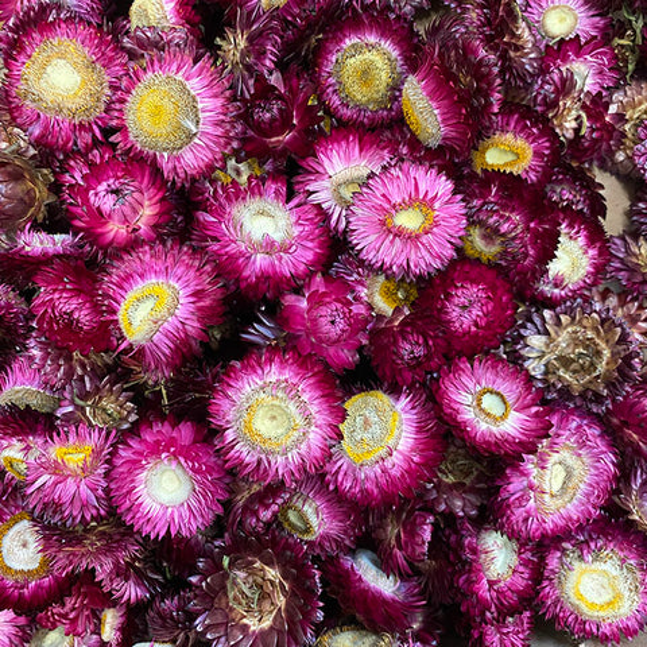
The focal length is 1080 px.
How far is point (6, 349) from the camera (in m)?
0.337
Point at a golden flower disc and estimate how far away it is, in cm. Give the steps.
Position in the image: (64, 81)
Edges: (28, 59), (104, 105)
Span in the image = √((104 − 28)² + (105 − 59)²) = 89 px
Actual span ≈ 2.5 cm
Depth = focal length × actual span ÷ span in the image = 1080 × 2.5 ÷ 89 = 30.3 cm
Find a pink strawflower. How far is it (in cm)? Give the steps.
Position in the image: (263, 236)
Edges: (197, 212), (324, 262)
Span in the image = √((324 − 197)² + (262 − 212)²) = 136 px
Actual span ≈ 3.8 cm
Depth = focal length × actual span ÷ span in the image = 1080 × 3.8 ÷ 136 = 30.2 cm
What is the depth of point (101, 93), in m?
0.313
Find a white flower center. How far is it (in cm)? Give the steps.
Position in the image: (371, 427)
Edges: (365, 463), (375, 391)
Span in the image = √((375 − 365)² + (463 − 391)²) = 73 px
Actual span ≈ 2.1 cm
Depth = focal length × actual span ÷ span in the image = 1080 × 2.1 ÷ 73 = 31.1 cm
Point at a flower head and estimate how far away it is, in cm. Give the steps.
Position in the image: (276, 415)
Edges: (270, 481), (282, 352)
Span in the image = √((282 − 270)² + (481 − 352)²) = 130 px
Actual span ≈ 3.6 cm
Depth = focal length × actual span ÷ span in the image = 1080 × 3.6 ÷ 130 = 29.9 cm
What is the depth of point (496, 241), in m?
0.310
